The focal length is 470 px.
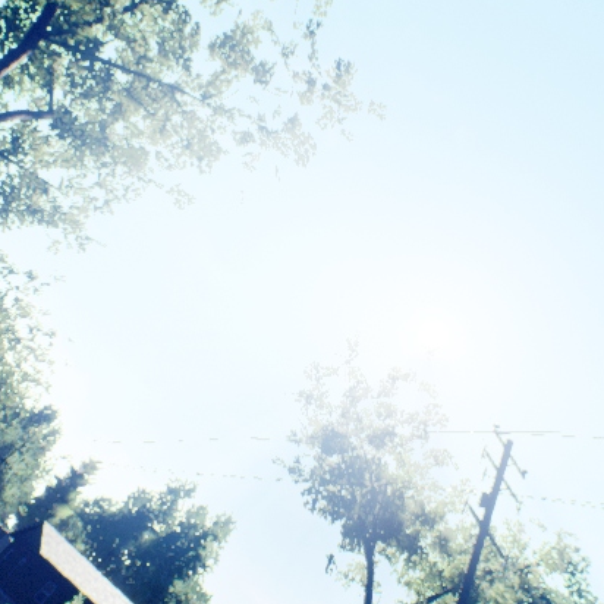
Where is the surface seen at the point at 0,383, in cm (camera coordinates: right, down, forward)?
(-4748, 1269, 7800)

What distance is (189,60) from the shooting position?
55.1 feet

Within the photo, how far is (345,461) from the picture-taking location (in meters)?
23.0

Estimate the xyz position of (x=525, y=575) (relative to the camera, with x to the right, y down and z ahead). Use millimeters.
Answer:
(10803, 13008, 22400)

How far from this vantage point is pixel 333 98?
1608 cm

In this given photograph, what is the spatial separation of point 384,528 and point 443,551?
9.57 feet

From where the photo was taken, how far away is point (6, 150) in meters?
16.9

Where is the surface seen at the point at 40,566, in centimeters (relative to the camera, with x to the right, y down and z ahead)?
(-2244, 2281, 4297)

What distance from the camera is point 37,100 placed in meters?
22.6

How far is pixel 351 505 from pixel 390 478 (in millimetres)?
2498

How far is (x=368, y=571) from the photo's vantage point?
22.6 meters

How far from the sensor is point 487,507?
12.7m

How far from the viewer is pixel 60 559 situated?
4440cm

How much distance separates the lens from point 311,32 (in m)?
15.6

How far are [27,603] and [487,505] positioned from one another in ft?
148
